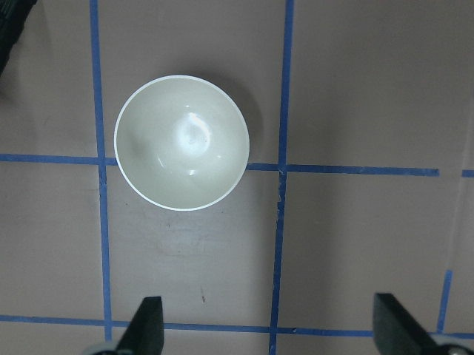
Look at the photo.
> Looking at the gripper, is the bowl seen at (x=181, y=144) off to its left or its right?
Left
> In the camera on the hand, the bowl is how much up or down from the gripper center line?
69 millimetres up
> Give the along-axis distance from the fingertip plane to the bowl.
299 millimetres
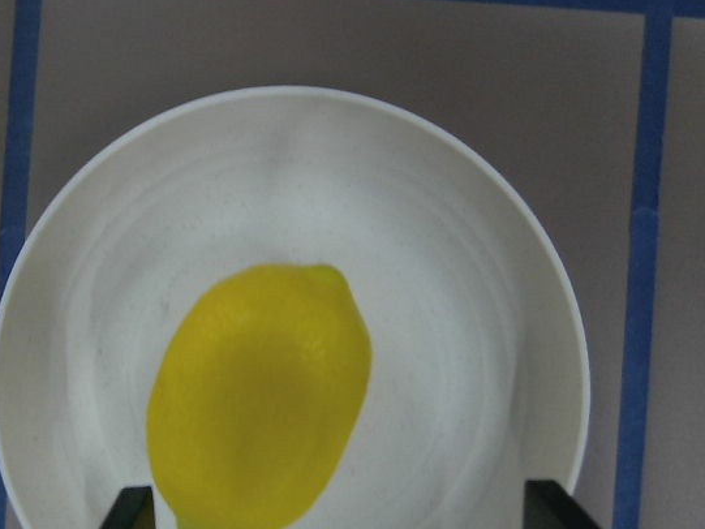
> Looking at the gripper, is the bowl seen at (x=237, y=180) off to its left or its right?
Left
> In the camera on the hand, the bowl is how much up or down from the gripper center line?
86 millimetres up
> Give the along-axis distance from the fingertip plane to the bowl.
71 millimetres
